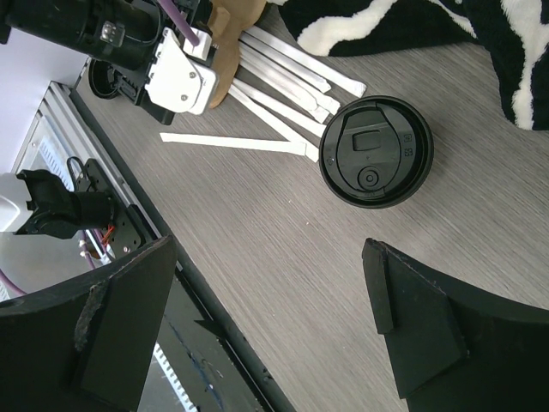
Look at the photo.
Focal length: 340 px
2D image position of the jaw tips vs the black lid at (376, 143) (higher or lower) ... Lower.
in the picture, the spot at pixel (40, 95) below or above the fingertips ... Above.
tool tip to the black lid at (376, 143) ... 6 inches.
